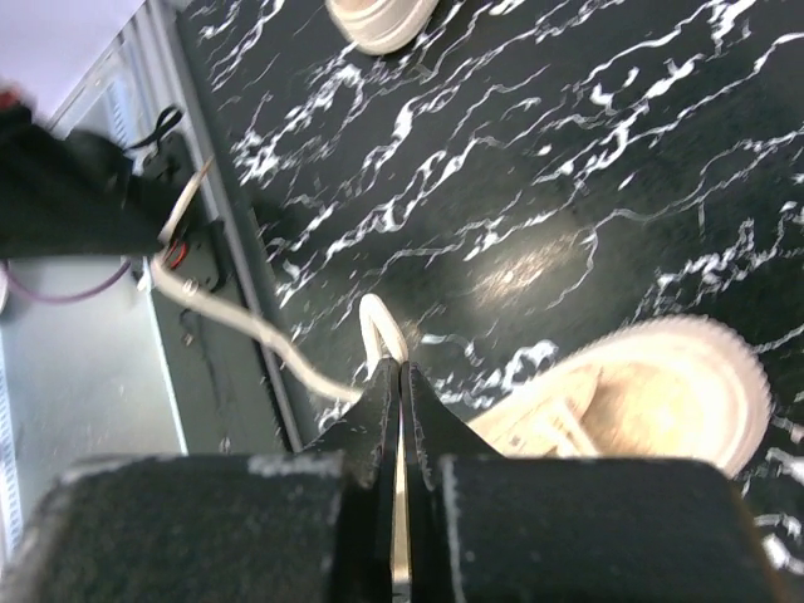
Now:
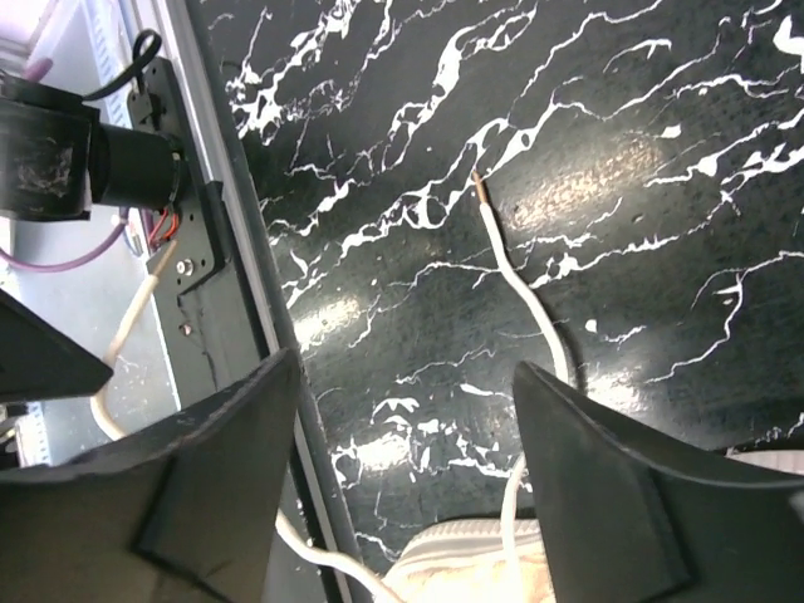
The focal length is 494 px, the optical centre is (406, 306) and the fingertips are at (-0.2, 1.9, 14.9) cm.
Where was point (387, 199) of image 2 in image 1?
[361, 214]
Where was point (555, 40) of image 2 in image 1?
[472, 103]
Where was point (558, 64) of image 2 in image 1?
[474, 117]
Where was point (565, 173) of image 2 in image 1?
[484, 181]
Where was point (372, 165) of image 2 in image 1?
[350, 192]
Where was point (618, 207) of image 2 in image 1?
[519, 198]
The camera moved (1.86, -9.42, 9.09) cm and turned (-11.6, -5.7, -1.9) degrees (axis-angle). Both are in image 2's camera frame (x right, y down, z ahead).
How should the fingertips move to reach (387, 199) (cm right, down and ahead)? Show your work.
In image 1: (361, 214)
Lens distortion: small
Corrected for the turn = (361, 214) rotated by (11.6, 5.7, 1.9) degrees = (414, 105)
Disparity in y = 105 - 199 = -94 px
Pixels from centre = 105 - 306 = -201 px
Depth = (focal length × move down - pixels from centre × move ahead) / disparity = (494 × (-9.42) - (-201) × 9.09) / (-94) = (-4653.48 - (-1827.09)) / (-94) = -2826.39 / (-94) = 30.1 cm
Right of the camera = (x - centre x) × depth / focal length = (387 - 406) × 30.1 / 494 = -1.2 cm
Down from the camera = (y - centre y) × depth / focal length = (199 - 306) × 30.1 / 494 = -6.5 cm
From the fingertips = (right, down, depth) - fingertips = (-1.2, -6.5, 30.1) - (-0.2, 1.9, 14.9) = (-1.0, -8.4, 15.2) cm
Is that point where the fingertips would close? no
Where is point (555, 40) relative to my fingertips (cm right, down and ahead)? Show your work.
In image 1: (472, 103)
Lens distortion: small
Corrected for the turn = (472, 103) rotated by (11.6, 5.7, 1.9) degrees = (543, -29)
Disparity in y = -29 - 40 = -69 px
Pixels from centre = -29 - 306 = -335 px
Depth = (focal length × move down - pixels from centre × move ahead) / disparity = (494 × (-9.42) - (-335) × 9.09) / (-69) = (-4653.48 - (-3045.15)) / (-69) = -1608.33 / (-69) = 23.3 cm
Right of the camera ≈ 7.1 cm
Down from the camera ≈ -12.8 cm
From the fingertips = (right, down, depth) - fingertips = (7.1, -12.8, 23.3) - (-0.2, 1.9, 14.9) = (7.3, -14.7, 8.4) cm
Is that point where the fingertips would close? no
